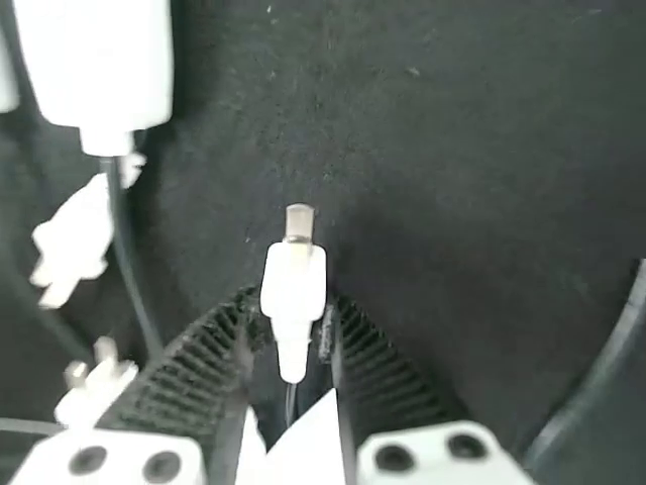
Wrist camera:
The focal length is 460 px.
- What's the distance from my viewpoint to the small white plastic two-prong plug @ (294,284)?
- 12.0 centimetres
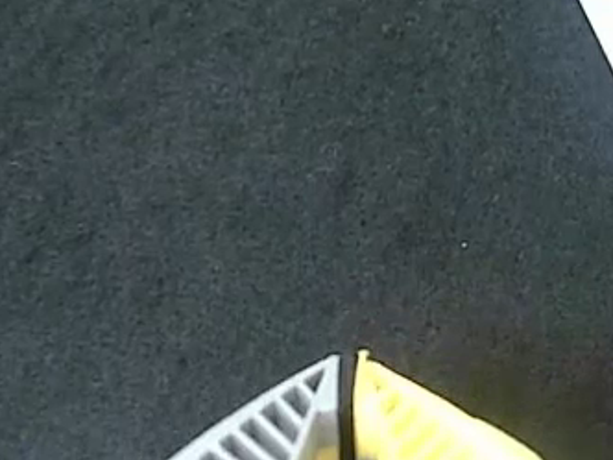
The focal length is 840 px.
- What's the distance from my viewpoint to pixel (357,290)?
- 15.8 centimetres
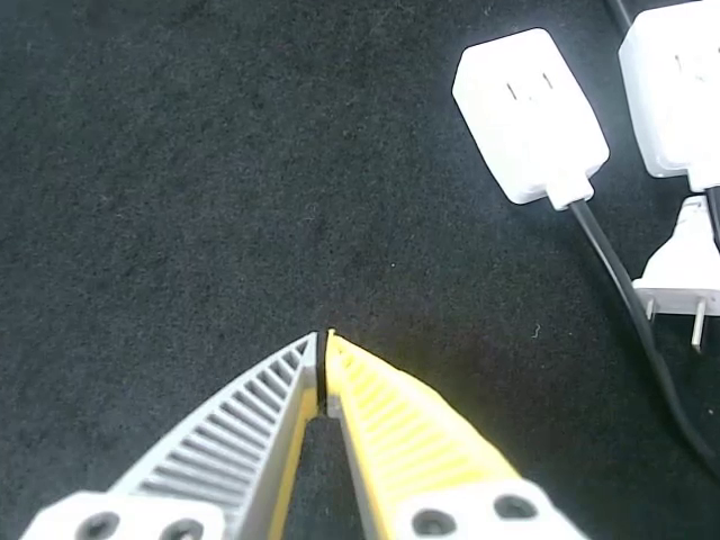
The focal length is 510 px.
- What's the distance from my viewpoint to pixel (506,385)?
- 15.1 centimetres
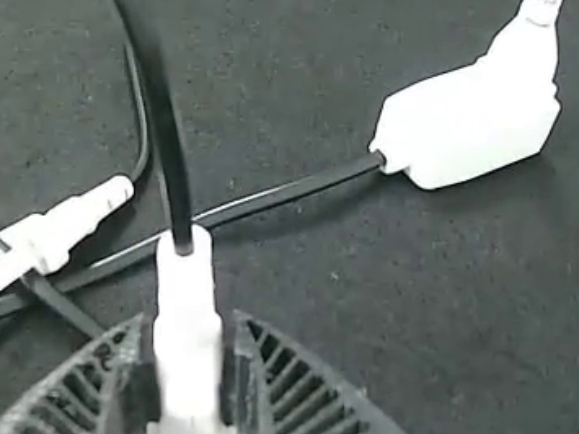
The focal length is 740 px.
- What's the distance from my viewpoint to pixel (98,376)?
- 11.1 centimetres
